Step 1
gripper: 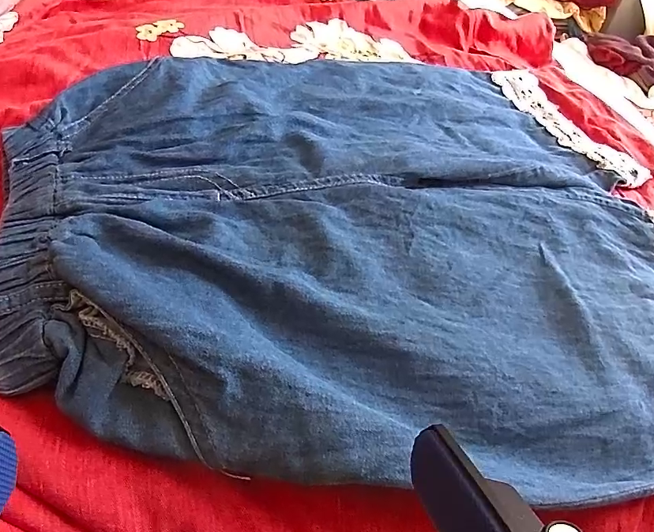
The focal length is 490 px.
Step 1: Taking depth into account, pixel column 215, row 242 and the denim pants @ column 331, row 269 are 0.056 metres apart.
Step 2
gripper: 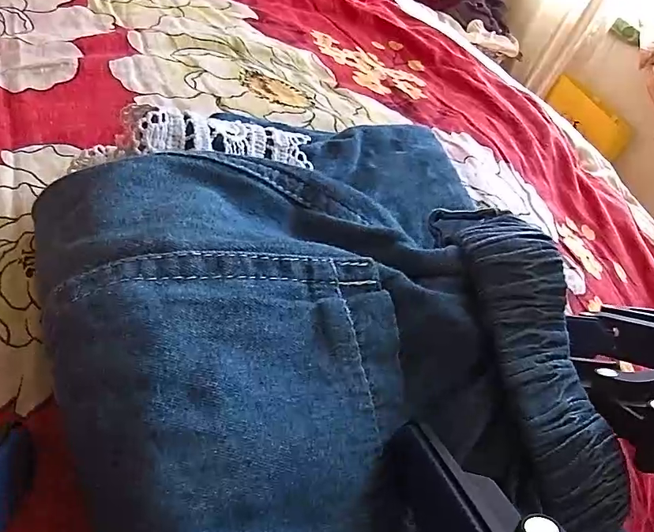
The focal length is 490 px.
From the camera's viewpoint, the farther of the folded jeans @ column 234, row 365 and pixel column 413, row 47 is pixel column 413, row 47.
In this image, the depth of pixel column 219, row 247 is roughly 0.111 metres.
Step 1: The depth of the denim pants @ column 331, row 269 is 0.230 metres.
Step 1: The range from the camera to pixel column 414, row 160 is 0.292 metres.
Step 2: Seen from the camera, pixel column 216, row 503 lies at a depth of 0.080 metres.
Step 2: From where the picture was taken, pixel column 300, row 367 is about 0.105 metres away.
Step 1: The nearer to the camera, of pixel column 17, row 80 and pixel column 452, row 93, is pixel column 17, row 80.
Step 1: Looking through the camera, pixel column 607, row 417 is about 0.208 metres away.
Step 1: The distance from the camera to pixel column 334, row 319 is 0.206 metres.
